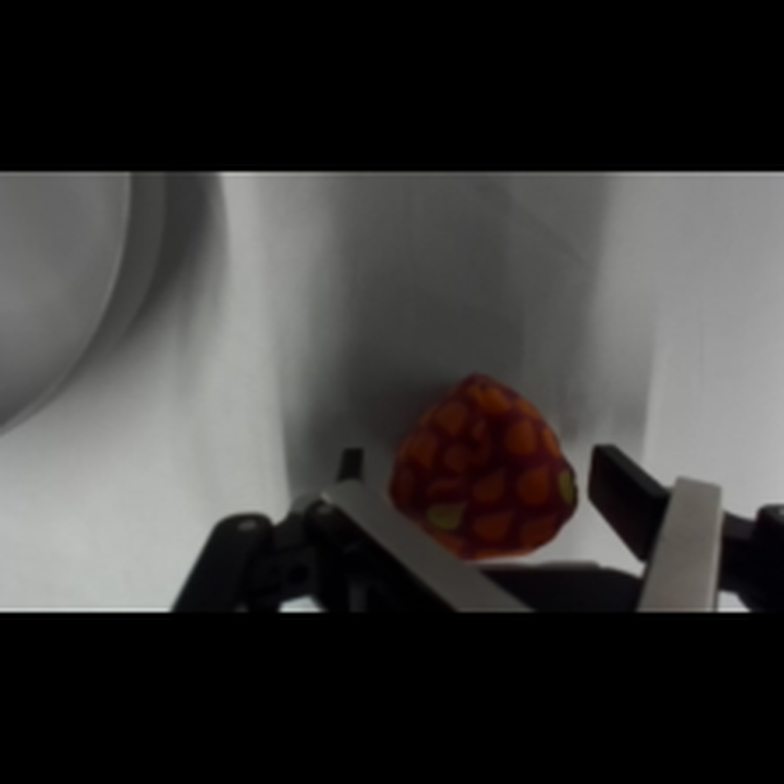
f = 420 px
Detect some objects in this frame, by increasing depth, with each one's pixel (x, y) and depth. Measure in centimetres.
red toy strawberry: [484, 470], 13.5 cm
gray metal bowl: [78, 250], 15.7 cm

